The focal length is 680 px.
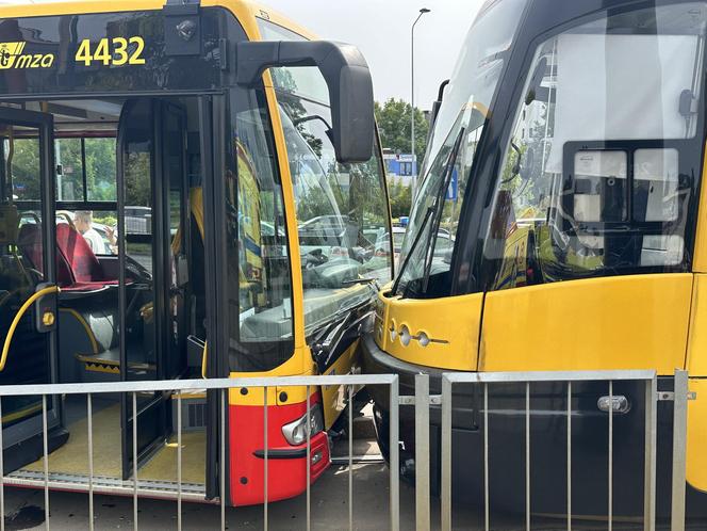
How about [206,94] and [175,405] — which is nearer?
[206,94]

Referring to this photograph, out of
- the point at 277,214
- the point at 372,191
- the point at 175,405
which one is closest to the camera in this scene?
the point at 277,214

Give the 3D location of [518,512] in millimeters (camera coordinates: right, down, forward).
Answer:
(829, 1242, 3420)

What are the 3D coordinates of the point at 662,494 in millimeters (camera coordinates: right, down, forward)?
(1486, 1097, 3260)

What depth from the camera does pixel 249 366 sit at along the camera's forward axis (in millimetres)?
3469

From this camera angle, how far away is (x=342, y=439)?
5039 millimetres

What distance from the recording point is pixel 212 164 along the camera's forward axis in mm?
3398

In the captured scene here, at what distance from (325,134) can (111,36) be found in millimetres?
1332

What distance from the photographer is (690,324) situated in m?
3.15

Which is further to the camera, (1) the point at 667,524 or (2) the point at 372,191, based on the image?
(2) the point at 372,191

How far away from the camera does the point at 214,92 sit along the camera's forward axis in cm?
336

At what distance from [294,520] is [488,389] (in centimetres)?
151

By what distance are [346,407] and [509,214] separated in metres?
1.92

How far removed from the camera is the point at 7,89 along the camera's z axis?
11.7ft

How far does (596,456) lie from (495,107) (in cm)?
177

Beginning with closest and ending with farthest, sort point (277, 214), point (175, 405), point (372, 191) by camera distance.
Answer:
point (277, 214) < point (175, 405) < point (372, 191)

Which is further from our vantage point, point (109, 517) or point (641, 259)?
point (109, 517)

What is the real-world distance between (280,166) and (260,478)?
1.62m

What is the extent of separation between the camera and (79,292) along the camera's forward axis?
18.9 feet

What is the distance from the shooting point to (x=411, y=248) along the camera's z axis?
152 inches

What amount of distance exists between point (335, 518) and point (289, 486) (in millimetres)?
636

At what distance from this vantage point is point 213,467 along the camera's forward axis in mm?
3549

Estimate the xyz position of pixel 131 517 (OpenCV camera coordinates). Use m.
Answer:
(-1.32, 1.49, 4.03)
